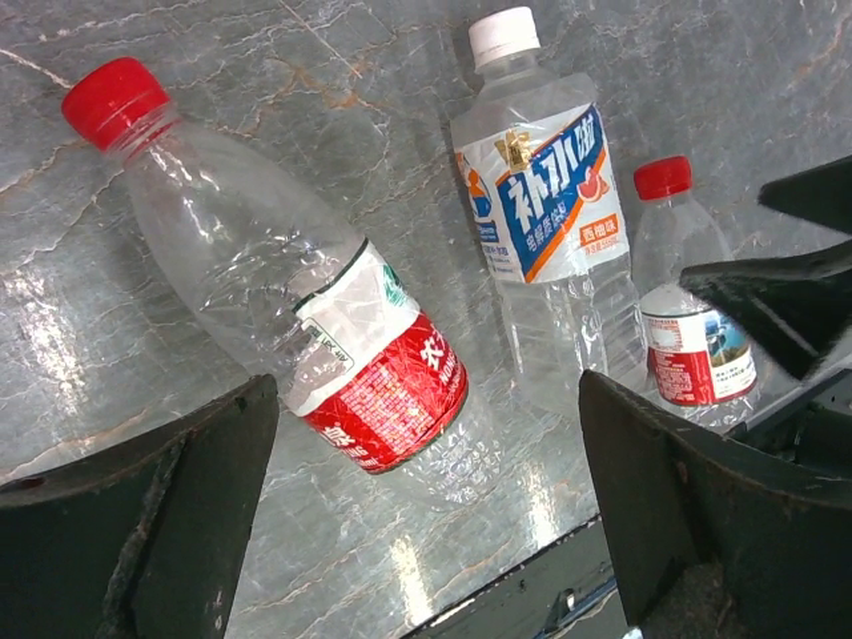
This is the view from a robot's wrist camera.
Say the depth of the white cap at <506, 33>. (in inches) Round it. Answer: 9
Say the depth of the red cap at <117, 100>. (in inches) Round it. Answer: 7
is the red cap at <117, 100> left of the jaws
(Y/N) Answer: Y
Check whether the white cap at <506, 33> lies right of the TCP. (Y/N) Answer: Y
